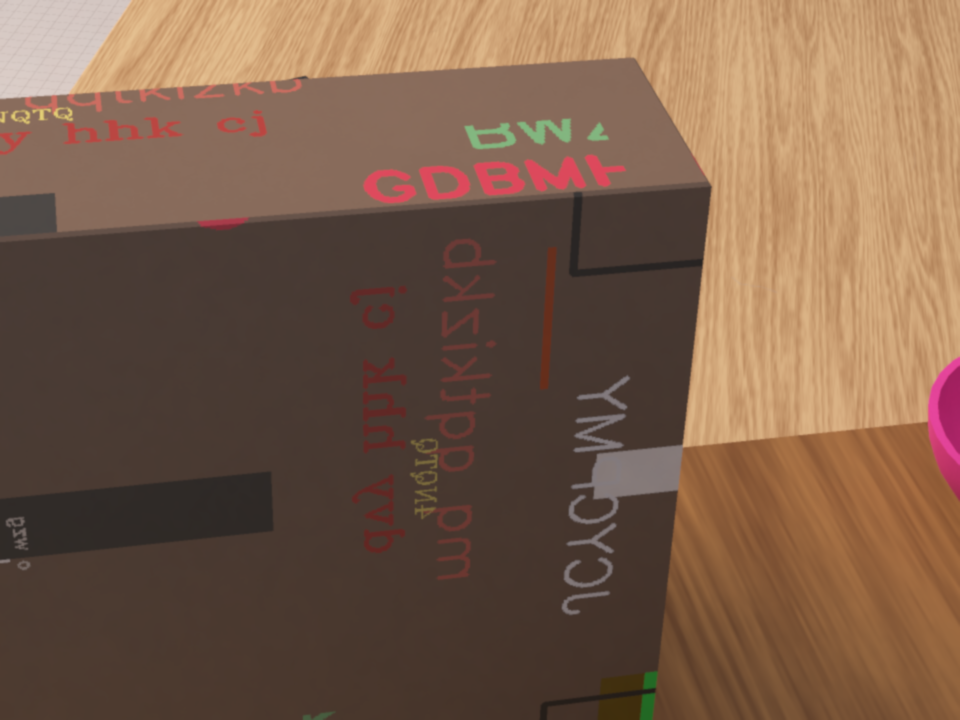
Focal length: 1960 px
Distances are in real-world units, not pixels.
Question: Checking: how far is point (660, 703) from point (248, 178)?
Answer: approximately 23.7 cm

Question: Checking: how far is point (131, 624) from point (309, 9)?
Answer: approximately 55.7 cm

Question: Checking: how far is point (509, 87) from point (221, 523)?
Answer: approximately 11.7 cm

Question: Which is further into the scene, point (564, 494) or point (660, 703)?
Answer: point (660, 703)

Question: Between point (248, 178) and point (309, 9), which is further from where the shot was taken?
Answer: point (309, 9)

